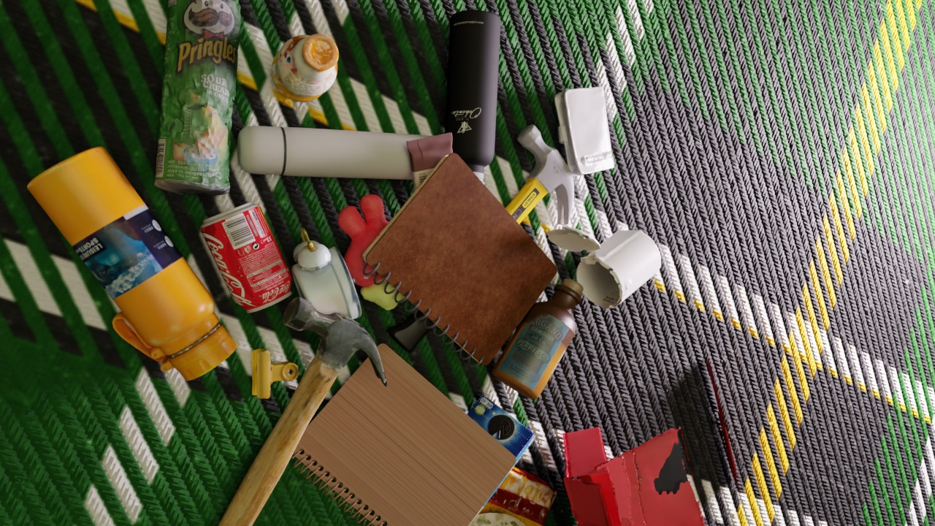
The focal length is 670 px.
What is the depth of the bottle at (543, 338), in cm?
85.8
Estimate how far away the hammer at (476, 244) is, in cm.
84.2
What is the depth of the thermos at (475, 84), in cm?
80.8
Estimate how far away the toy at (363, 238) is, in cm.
77.2
